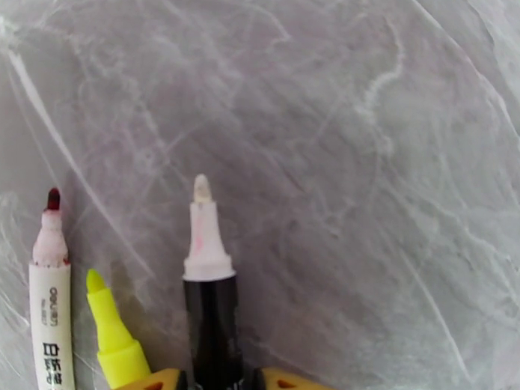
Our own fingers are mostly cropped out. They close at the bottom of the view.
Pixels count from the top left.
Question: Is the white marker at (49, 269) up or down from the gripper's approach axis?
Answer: up

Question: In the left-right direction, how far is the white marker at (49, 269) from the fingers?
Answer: left: 0.060 m

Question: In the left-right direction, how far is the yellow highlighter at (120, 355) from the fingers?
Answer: left: 0.035 m

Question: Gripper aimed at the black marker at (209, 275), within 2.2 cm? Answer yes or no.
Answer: no

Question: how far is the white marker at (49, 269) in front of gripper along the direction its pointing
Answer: 0.017 m

